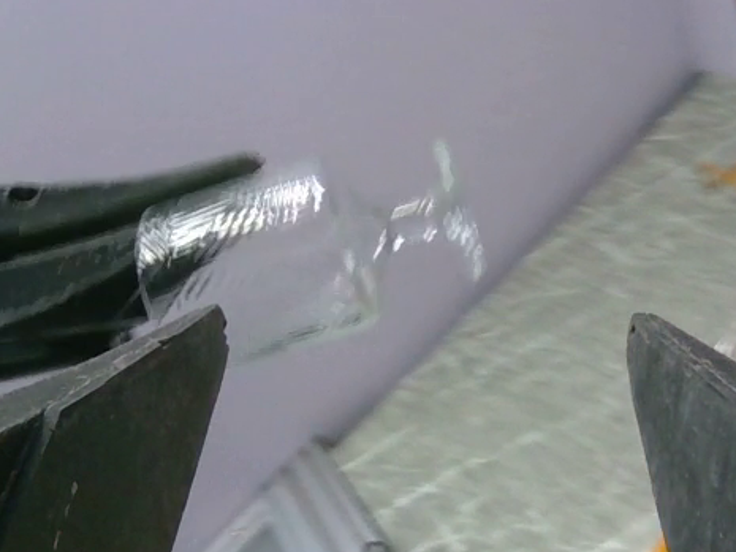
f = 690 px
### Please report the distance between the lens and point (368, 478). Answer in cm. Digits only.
78.1

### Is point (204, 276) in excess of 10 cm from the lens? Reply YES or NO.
YES

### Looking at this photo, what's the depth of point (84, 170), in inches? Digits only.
24.0

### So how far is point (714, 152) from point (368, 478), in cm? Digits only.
56.1

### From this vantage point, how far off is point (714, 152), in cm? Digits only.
78.4

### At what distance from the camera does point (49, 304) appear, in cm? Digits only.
24.8

